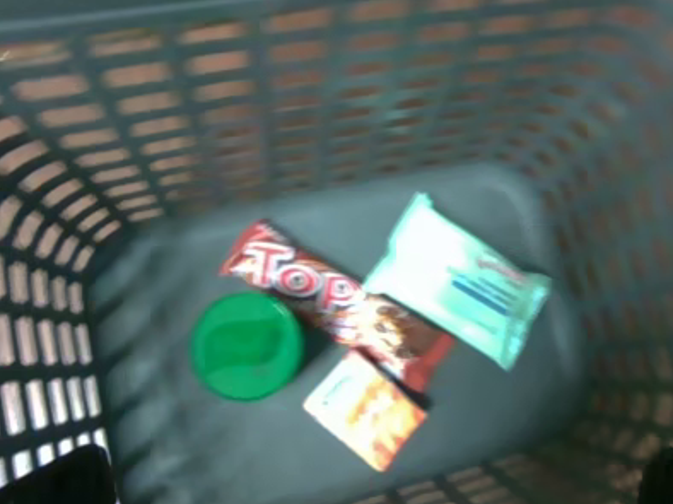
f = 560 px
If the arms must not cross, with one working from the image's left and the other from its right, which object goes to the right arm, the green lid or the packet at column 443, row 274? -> The packet.
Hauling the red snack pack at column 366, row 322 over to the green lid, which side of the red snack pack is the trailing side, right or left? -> Right.
